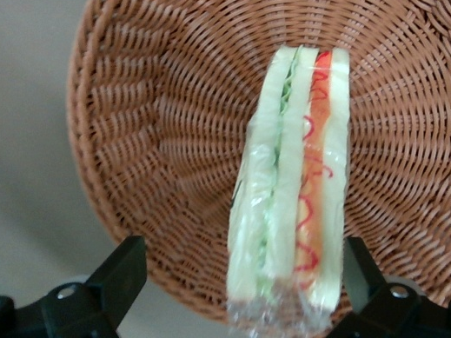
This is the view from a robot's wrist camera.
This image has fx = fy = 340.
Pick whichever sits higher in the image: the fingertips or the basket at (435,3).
the basket at (435,3)
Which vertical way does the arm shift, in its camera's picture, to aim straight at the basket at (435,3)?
up
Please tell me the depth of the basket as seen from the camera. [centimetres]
20.3
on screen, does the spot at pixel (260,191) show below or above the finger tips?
above
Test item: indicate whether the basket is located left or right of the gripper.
right
